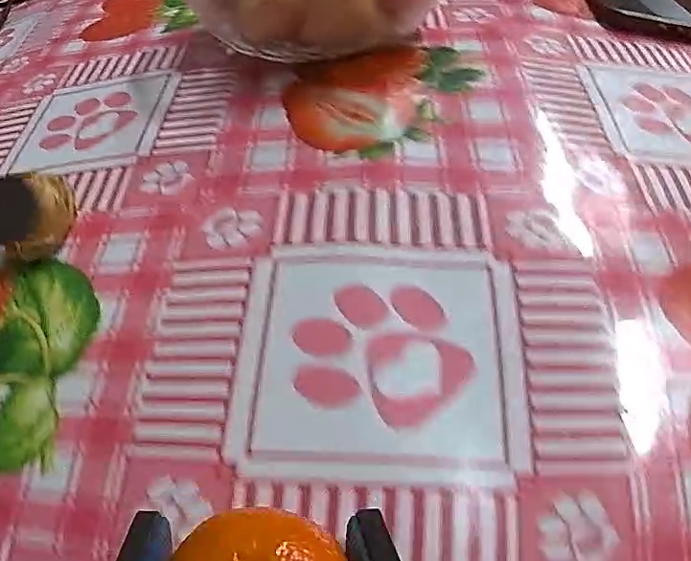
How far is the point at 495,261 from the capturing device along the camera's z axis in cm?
17.2

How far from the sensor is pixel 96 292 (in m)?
0.175

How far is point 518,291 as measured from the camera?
0.540 feet

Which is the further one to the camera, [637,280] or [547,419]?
[637,280]

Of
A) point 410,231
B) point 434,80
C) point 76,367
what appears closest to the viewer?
point 76,367

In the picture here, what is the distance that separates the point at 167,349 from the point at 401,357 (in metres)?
0.065

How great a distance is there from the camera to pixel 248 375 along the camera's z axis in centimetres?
15.2

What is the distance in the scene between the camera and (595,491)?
0.127 meters

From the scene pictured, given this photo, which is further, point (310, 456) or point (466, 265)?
point (466, 265)

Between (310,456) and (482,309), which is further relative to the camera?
(482,309)

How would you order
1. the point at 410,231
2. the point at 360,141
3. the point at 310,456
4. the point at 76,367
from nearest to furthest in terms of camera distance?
1. the point at 310,456
2. the point at 76,367
3. the point at 410,231
4. the point at 360,141

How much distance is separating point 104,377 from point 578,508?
0.130m

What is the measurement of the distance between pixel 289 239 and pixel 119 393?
0.069 metres

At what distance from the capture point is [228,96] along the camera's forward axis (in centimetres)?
23.9

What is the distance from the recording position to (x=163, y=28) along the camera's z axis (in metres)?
0.293

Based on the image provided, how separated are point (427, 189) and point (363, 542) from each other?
0.124 metres

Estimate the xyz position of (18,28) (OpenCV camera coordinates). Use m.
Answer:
(-0.211, -0.183, 0.334)

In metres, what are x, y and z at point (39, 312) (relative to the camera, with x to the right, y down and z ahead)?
(-0.098, 0.008, 0.172)

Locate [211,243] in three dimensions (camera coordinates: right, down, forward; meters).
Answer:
(-0.042, -0.012, 0.184)

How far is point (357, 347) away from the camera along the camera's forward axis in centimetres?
15.6

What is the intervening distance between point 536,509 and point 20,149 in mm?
248

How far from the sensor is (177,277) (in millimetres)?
176

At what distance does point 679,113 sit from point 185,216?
0.206 m
